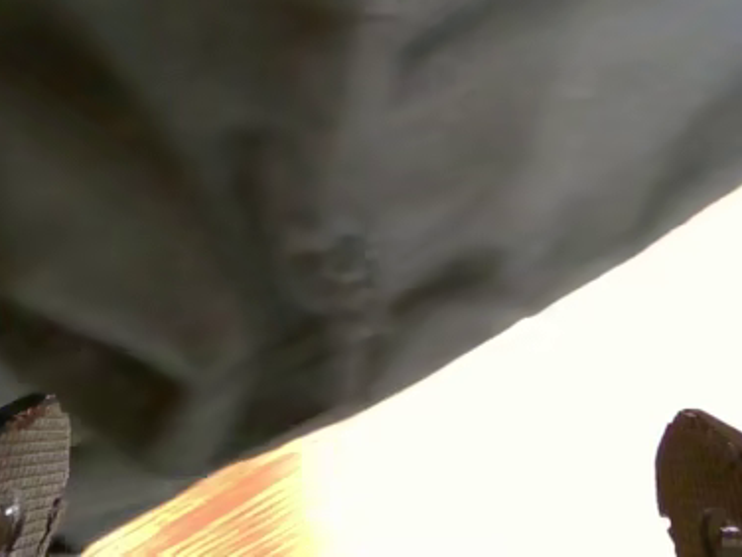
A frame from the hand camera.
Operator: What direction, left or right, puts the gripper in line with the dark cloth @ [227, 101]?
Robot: Left.
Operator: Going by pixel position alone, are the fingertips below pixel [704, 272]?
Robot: Yes.
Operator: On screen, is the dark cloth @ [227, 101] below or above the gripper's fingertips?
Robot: Above.
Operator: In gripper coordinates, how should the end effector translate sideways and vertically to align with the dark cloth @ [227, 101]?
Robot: 32 millimeters to the left, then 27 millimeters up.
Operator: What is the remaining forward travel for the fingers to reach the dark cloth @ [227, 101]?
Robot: Roughly 75 millimeters.
